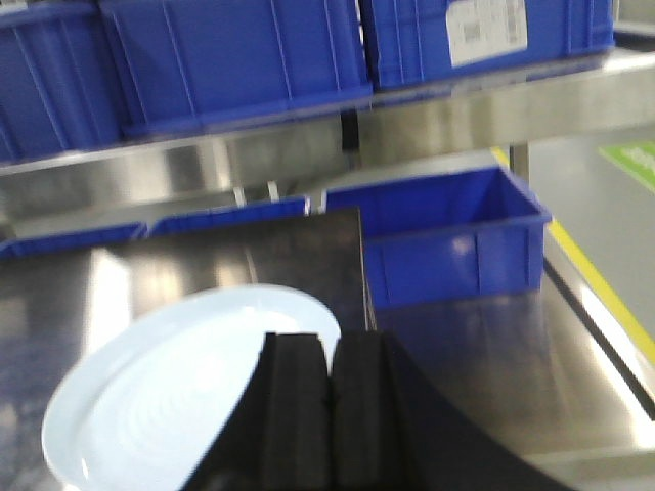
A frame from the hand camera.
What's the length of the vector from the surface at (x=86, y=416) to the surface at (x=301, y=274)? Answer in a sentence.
The surface at (x=86, y=416) and the surface at (x=301, y=274) sit about 20.3cm from each other.
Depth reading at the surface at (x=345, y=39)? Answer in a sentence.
The photo places the surface at (x=345, y=39) at a depth of 69.1cm.
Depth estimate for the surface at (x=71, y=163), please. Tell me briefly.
From the lens, the surface at (x=71, y=163) is about 55.3cm away.
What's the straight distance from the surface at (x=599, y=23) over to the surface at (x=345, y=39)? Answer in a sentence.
Taking depth into account, the surface at (x=599, y=23) and the surface at (x=345, y=39) are 33.5cm apart.
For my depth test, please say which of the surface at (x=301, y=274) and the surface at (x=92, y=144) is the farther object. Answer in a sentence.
Measured from the camera, the farther of the surface at (x=301, y=274) and the surface at (x=92, y=144) is the surface at (x=92, y=144).
